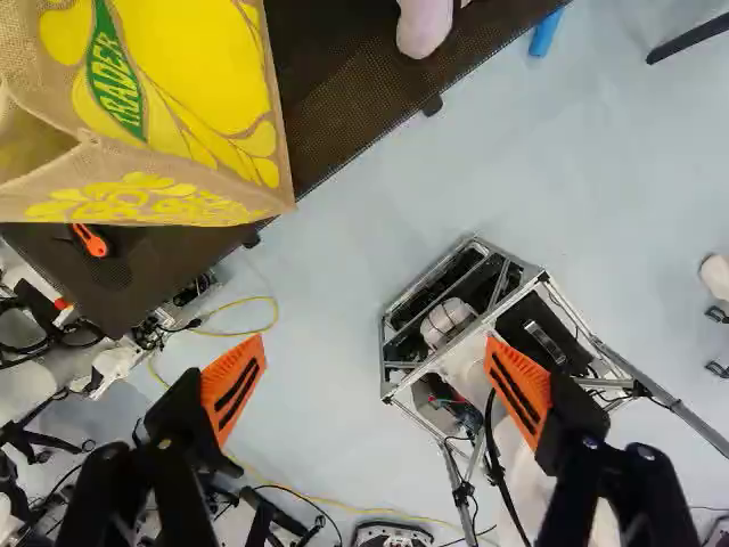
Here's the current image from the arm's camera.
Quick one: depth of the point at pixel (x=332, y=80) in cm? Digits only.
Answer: 42.0
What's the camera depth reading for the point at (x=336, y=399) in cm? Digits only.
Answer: 141.6
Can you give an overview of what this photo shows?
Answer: A robot gripper with two orange-padded fingers is seen from above in a workspace with a pale floor. At the upper left, a tan and yellow shopping bag rests on a dark mesh-like surface. Below are a metal-framed structure with electronics inside, some yellow and black cables, and other equipment.
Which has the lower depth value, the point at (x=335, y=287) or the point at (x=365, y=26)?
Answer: point at (x=365, y=26)
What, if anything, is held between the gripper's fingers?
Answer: Nothing
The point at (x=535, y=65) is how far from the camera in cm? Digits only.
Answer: 93.0
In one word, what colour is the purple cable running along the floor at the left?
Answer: Yellow
